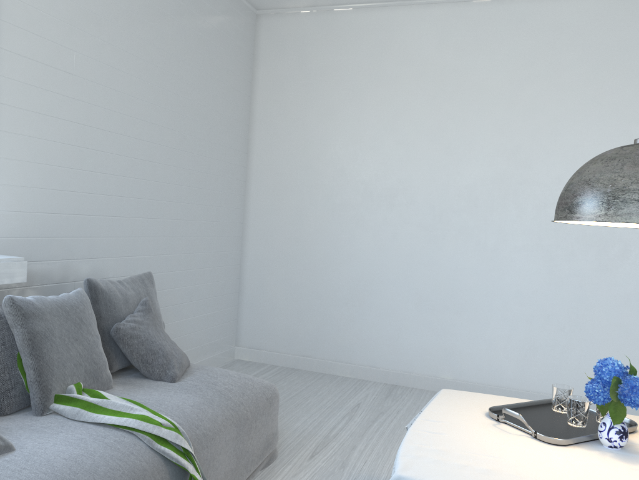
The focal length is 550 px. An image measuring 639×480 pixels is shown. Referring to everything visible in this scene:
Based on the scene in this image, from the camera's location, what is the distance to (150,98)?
4.28 m

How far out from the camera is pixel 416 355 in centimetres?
534

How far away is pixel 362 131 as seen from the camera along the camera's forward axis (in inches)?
215

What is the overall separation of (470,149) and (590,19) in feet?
4.78

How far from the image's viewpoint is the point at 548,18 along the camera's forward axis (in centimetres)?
489

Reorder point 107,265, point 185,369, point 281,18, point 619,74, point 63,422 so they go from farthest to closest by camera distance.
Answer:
1. point 281,18
2. point 619,74
3. point 107,265
4. point 185,369
5. point 63,422

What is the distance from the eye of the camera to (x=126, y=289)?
3.53m

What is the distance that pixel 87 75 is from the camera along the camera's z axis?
3.64 metres

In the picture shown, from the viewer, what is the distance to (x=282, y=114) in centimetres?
574

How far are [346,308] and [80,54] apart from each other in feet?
10.7

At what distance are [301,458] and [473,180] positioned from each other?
117 inches

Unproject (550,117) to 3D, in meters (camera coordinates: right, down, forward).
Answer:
(2.04, -1.18, 4.90)

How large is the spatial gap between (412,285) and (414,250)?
1.09 ft

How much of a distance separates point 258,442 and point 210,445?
585mm

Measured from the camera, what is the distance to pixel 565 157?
4871mm

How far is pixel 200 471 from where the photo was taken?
2.55 m

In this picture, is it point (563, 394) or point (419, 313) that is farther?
point (419, 313)

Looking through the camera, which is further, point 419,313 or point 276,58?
point 276,58

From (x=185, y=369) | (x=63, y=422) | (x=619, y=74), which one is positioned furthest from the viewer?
(x=619, y=74)

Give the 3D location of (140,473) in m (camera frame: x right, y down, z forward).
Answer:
(-0.74, 0.93, 2.30)

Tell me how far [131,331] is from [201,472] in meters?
1.08

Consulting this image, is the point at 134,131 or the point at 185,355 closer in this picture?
the point at 185,355

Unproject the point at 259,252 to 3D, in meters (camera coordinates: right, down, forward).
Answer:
(-0.64, 0.02, 5.86)
